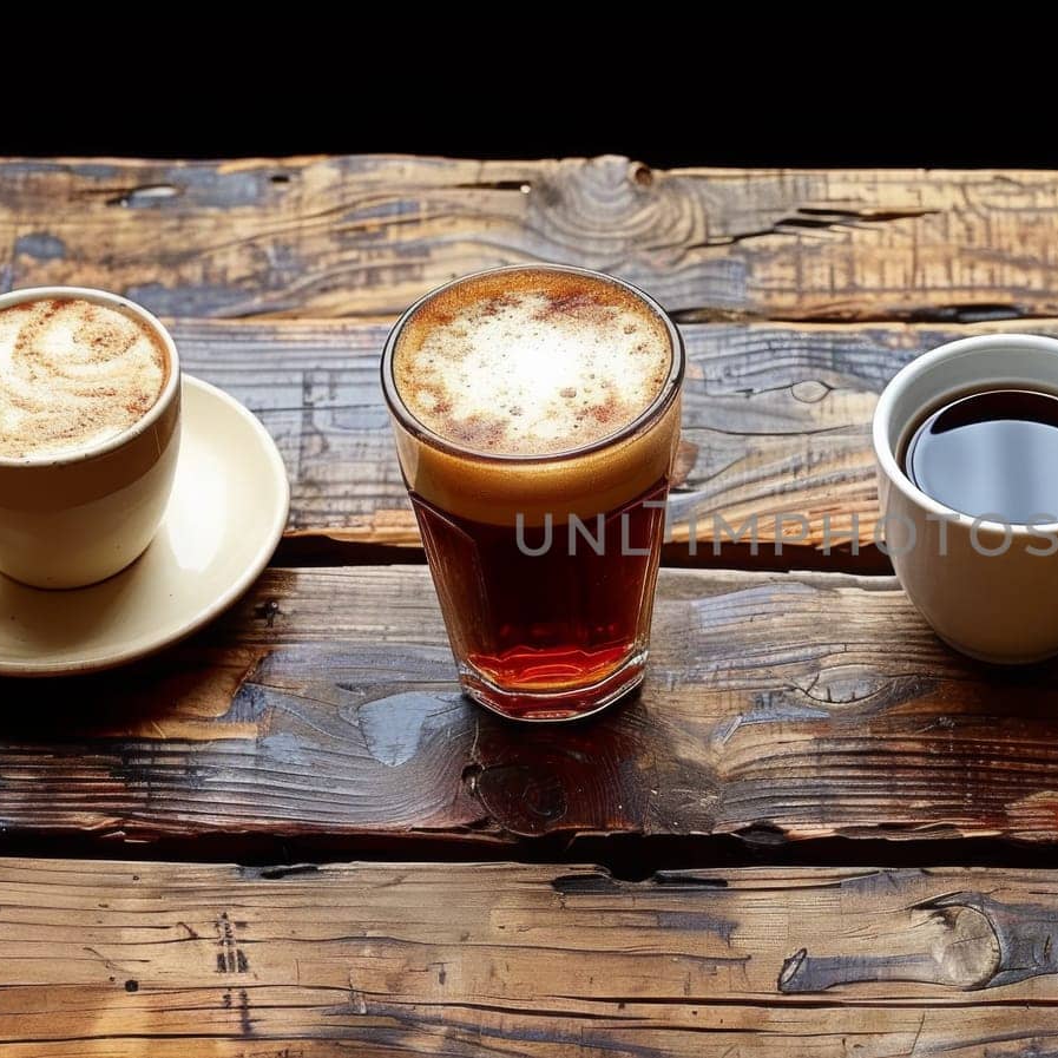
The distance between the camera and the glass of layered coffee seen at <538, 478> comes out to 72.5 centimetres.
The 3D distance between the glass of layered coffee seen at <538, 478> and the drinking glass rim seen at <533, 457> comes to 1.1 centimetres.
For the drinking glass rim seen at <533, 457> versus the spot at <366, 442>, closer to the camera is the drinking glass rim seen at <533, 457>.
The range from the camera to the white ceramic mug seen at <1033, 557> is 77.0 centimetres.
